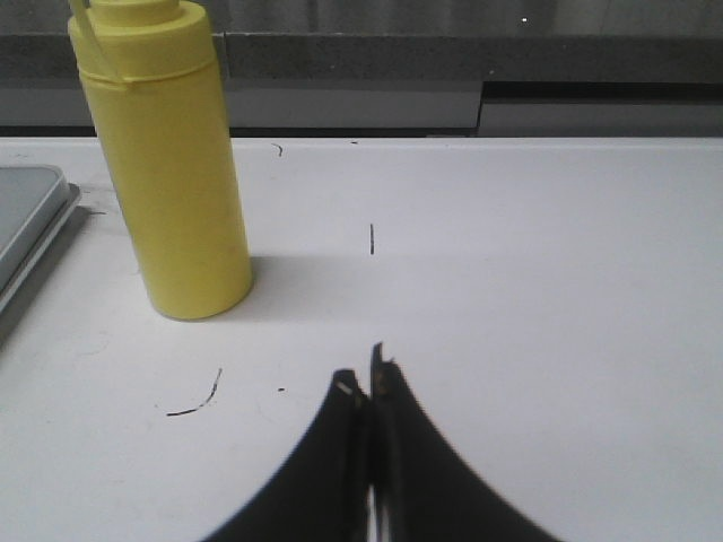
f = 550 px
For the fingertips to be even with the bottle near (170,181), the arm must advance 0.167 m.
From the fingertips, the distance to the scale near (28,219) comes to 0.315 m.
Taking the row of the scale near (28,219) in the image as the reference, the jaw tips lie below it.
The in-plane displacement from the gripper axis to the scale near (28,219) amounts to 0.208 m left and 0.029 m down.
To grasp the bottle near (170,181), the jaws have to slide left.
